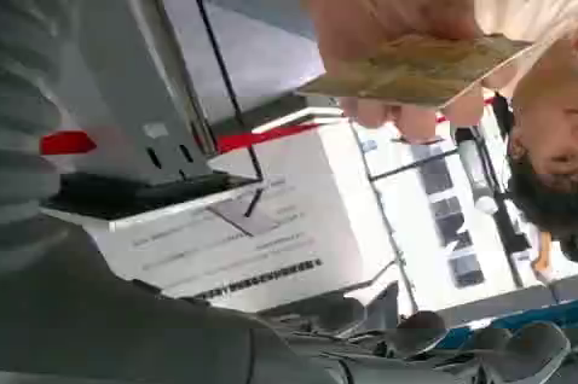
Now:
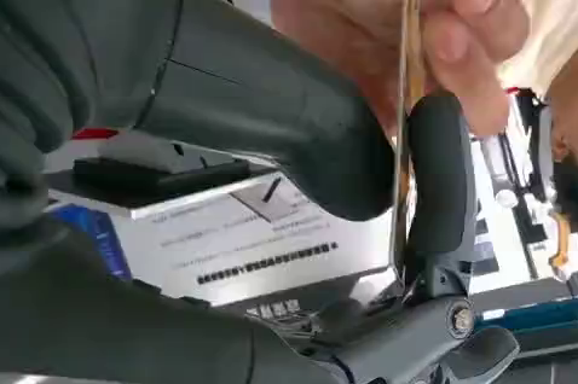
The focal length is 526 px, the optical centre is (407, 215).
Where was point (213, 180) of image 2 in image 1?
[192, 192]
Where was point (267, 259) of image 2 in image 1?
[251, 278]
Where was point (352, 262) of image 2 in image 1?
[337, 279]
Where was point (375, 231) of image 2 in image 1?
[358, 246]
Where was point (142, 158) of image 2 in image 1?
[120, 172]
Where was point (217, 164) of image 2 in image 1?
[196, 176]
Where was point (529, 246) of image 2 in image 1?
[512, 256]
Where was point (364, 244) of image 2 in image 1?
[348, 260]
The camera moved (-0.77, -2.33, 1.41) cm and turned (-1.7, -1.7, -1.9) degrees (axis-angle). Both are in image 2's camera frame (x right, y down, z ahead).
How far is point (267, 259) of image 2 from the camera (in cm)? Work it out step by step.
In image 1: (251, 278)
Lens distortion: small
With the camera's turn undone = (251, 278) rotated by (1.7, 1.7, 1.9) degrees = (267, 257)
Parallax in y = 257 − 259 = -2 px, too small to triangulate
Depth ≈ 554.3 cm
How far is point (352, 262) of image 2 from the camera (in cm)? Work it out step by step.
In image 1: (337, 279)
Lens distortion: small
With the camera's turn undone = (337, 279) rotated by (1.7, 1.7, 1.9) degrees = (351, 261)
Parallax in x = 351 − 352 = -1 px, too small to triangulate
Depth ≈ 537.4 cm
